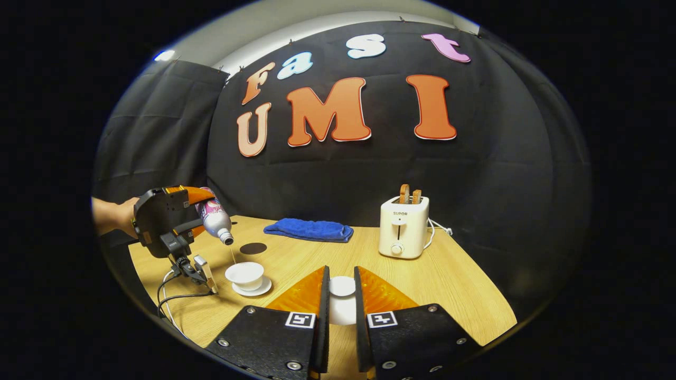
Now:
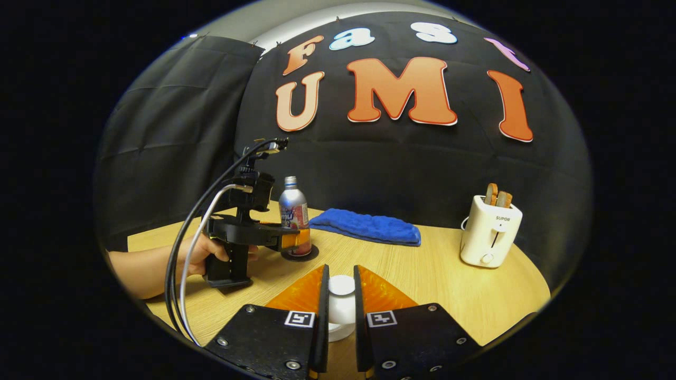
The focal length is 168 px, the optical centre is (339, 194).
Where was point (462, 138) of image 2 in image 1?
[378, 148]
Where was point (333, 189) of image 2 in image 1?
[284, 202]
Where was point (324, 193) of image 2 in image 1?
[278, 206]
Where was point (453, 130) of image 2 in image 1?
[369, 142]
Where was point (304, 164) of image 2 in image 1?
[262, 183]
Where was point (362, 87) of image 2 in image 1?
[296, 115]
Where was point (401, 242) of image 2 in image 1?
[331, 239]
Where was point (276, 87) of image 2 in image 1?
[237, 116]
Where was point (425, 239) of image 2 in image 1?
[356, 236]
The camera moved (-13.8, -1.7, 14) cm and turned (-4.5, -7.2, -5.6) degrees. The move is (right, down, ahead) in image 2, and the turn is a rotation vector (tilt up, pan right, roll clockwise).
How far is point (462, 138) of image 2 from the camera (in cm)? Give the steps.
In image 1: (378, 148)
Lens distortion: too large to triangulate
Depth ≈ 36.6 cm
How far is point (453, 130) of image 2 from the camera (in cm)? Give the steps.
In image 1: (369, 142)
Lens distortion: too large to triangulate
Depth ≈ 37.3 cm
